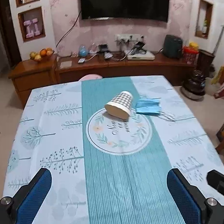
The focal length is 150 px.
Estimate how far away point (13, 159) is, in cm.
38.7
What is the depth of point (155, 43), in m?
1.713
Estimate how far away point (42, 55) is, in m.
1.290
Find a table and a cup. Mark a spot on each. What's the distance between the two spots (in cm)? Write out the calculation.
Table: pixel (50, 134), depth ≈ 45.0 cm
Cup: pixel (119, 104), depth ≈ 46.6 cm
Offset across the image ≈ 23.9 cm
Depth offset = 46.6 - 45.0 = 1.6 cm
Straight-line distance = sqrt(offset across the image^2 + depth offset^2) = sqrt(23.9^2 + 1.6^2) = 24.0 cm
